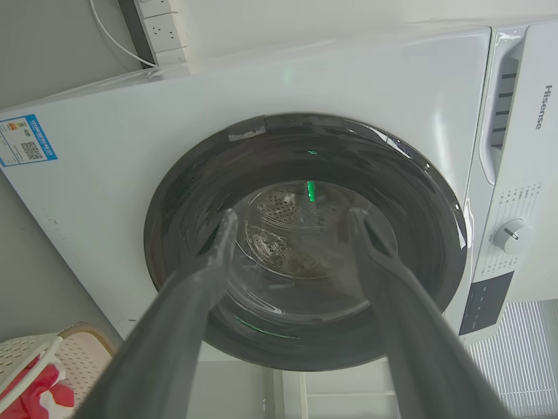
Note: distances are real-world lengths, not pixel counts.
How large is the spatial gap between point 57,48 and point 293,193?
62.4cm

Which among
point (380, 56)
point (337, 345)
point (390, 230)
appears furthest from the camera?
point (337, 345)

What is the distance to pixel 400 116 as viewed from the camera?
35.1 cm

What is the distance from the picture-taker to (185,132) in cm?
39.5

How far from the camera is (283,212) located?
1.596 ft

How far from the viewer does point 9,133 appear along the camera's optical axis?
443 millimetres

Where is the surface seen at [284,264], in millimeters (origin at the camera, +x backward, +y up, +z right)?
(-555, -106, 12)

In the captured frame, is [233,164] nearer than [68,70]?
Yes

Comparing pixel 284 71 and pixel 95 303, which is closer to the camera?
pixel 284 71

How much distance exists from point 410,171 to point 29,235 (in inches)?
25.70

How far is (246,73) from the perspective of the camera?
34.8 centimetres

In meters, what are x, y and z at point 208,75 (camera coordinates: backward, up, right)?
(-0.355, 0.168, -0.087)

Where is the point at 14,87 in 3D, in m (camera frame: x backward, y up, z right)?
(-0.522, 0.224, -0.488)

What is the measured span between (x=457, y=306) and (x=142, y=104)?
2.147 ft

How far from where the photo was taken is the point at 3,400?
0.333 m

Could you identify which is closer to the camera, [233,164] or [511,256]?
[233,164]

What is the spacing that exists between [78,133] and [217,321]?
383 millimetres

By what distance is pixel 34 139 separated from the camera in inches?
17.31

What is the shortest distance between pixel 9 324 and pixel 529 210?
886mm

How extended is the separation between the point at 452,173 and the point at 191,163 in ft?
1.216

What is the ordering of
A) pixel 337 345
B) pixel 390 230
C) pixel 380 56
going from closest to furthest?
pixel 380 56 → pixel 390 230 → pixel 337 345

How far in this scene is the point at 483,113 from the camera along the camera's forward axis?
1.159 feet

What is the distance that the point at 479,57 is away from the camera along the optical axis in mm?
315
